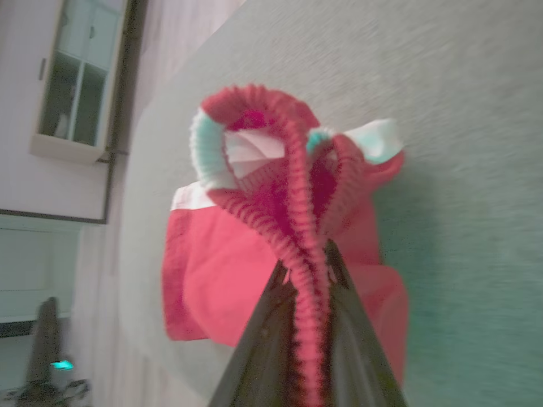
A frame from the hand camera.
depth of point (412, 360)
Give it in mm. Its depth is about 133 millimetres.
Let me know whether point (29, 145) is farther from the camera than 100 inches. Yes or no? no
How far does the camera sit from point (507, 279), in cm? It's about 10.6 centimetres away.
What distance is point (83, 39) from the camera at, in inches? That's 77.1 inches.
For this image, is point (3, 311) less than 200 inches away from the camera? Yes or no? yes
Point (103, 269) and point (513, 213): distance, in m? I get 2.458 metres.
